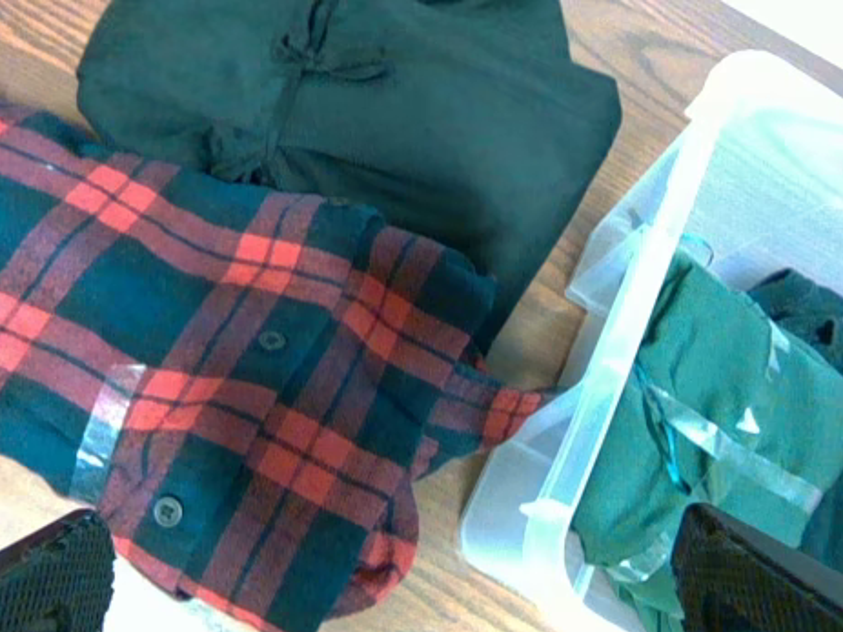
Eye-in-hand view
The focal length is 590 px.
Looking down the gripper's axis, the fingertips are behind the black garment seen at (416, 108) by 0.273 metres.
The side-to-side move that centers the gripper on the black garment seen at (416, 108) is 0.019 metres to the right.
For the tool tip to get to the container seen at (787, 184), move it 0.220 metres to the right, 0.003 metres up and 0.248 metres forward.
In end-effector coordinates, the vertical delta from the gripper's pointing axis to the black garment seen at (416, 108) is 0.038 metres up.
